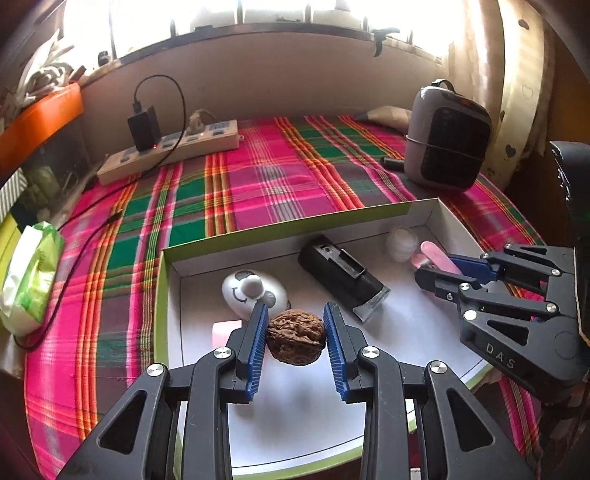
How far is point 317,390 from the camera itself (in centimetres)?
11.7

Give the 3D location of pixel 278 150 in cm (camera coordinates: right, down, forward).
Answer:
(-2.4, -14.5, 30.7)

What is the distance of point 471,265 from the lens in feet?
0.429

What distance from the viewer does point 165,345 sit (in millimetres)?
109

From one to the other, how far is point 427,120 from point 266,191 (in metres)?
0.202

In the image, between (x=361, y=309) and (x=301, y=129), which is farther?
(x=301, y=129)

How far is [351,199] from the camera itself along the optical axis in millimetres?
232

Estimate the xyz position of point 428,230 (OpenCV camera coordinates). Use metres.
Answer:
(0.135, -0.020, 0.201)

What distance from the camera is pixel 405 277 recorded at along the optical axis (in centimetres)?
16.8

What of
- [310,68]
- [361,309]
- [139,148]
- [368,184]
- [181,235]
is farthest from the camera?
[310,68]

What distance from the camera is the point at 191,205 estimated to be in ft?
0.736

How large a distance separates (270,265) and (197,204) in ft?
0.382

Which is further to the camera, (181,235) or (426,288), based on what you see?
(181,235)

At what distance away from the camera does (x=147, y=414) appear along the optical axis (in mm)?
42

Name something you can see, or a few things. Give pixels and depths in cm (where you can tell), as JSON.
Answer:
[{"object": "white egg-shaped gadget", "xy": [254, 297]}, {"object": "pink-green plaid cloth", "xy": [280, 174], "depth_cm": 25.9}, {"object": "walnut", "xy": [296, 342], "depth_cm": 9.8}]

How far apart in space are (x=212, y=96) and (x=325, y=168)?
31.1cm

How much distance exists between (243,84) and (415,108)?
34.3 centimetres

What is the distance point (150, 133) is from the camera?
0.882 feet
